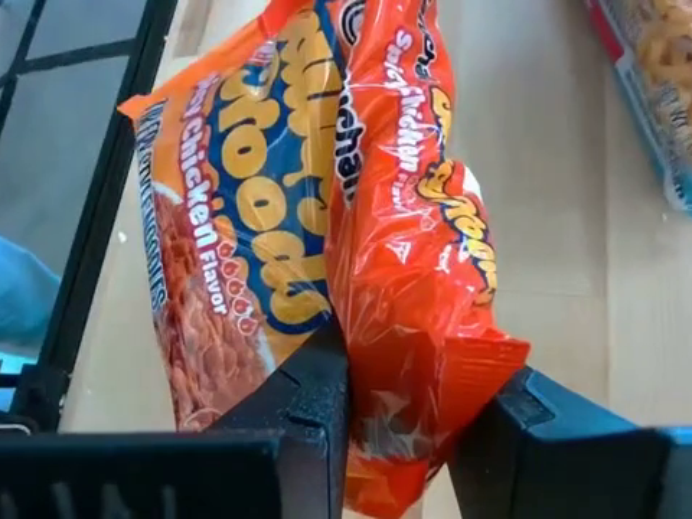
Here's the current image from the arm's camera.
Say which is nearer to the lens: the orange noodle packet at (417,274) or the spot at pixel (238,378). Answer: The orange noodle packet at (417,274) is the nearer one.
Say which is nearer to the lens: the spot at pixel (669,261) or the spot at pixel (488,469). Answer: The spot at pixel (488,469) is the nearer one.
Say which is nearer to the lens: the spot at pixel (496,165) or the spot at pixel (242,286). Answer: The spot at pixel (242,286) is the nearer one.
